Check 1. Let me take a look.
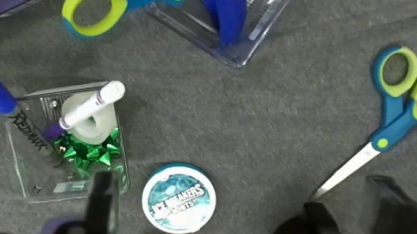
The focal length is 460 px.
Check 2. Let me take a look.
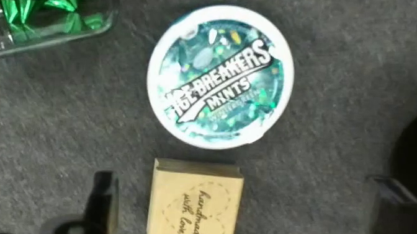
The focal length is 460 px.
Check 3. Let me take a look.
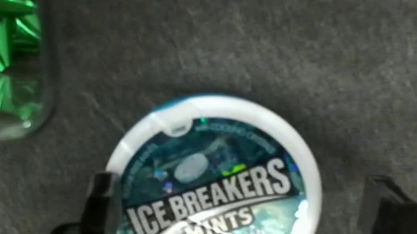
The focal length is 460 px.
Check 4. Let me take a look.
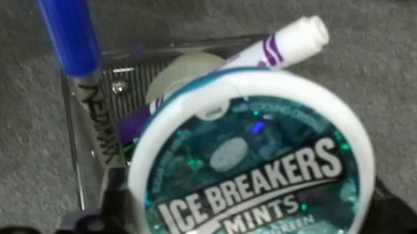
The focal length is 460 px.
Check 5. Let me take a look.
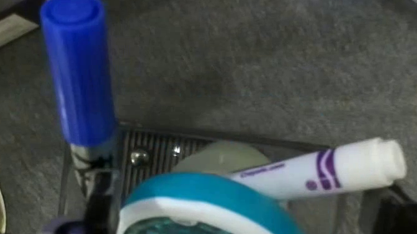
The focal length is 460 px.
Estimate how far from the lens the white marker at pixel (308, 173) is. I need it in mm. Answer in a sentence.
The camera sees the white marker at pixel (308, 173) at a depth of 149 mm.
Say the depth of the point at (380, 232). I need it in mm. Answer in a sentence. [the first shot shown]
From where the picture was taken, the point at (380, 232) is about 153 mm away.
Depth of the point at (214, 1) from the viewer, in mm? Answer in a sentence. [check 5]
The point at (214, 1) is at a depth of 229 mm.
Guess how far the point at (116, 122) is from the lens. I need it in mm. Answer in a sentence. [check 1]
Relative to the camera, the point at (116, 122) sits at a depth of 433 mm.
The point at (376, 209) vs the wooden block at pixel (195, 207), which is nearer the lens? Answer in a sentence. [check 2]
Between the wooden block at pixel (195, 207) and the point at (376, 209), the nearer to the camera turns out to be the point at (376, 209).
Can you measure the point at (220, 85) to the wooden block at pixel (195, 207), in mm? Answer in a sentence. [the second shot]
The distance of the point at (220, 85) from the wooden block at pixel (195, 207) is about 73 mm.
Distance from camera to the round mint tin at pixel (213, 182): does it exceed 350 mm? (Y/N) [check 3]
N
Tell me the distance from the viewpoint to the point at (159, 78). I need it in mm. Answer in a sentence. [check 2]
The distance from the camera to the point at (159, 78) is 240 mm.
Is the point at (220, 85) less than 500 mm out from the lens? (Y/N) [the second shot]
Y
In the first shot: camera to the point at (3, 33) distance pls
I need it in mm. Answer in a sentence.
The camera's distance to the point at (3, 33) comes out to 432 mm.
